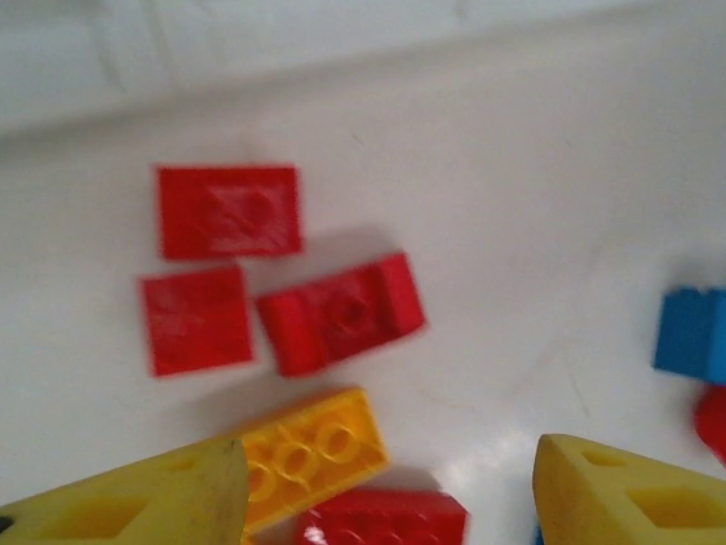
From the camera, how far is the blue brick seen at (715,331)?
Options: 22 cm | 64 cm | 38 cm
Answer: 22 cm
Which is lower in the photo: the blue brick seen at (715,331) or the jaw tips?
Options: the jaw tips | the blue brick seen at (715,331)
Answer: the jaw tips
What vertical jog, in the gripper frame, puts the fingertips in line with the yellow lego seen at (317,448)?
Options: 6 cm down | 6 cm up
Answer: 6 cm down
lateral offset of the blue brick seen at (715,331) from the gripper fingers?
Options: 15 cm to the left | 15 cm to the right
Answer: 15 cm to the right
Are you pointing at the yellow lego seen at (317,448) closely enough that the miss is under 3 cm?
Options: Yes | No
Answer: No
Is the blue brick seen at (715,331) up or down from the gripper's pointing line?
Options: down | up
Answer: down
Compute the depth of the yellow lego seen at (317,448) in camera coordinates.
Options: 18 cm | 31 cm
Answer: 18 cm
